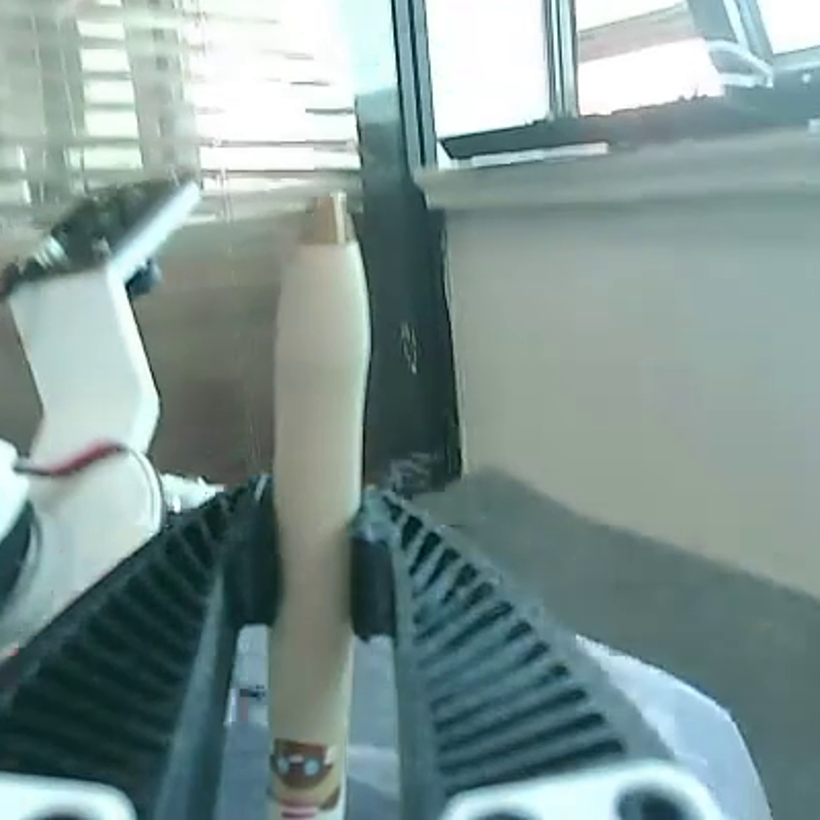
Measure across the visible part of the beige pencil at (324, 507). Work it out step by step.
Real size ≈ 1.1 cm
Edge pixels: (275, 505), (357, 510)
Size in pixels = √((357 − 275)² + (510 − 505)²) = 82 px
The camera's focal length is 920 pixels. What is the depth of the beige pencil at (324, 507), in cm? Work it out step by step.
Depth = focal length × real size ÷ size in pixels = 920 × 1.1 ÷ 82 = 12.3 cm
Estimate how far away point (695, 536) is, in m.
0.673
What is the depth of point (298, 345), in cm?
11.3
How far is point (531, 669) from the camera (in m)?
0.092
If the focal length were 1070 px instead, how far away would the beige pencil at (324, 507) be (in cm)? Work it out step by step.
Depth = focal length × real size ÷ size in pixels = 1070 × 1.1 ÷ 82 = 14.4 cm
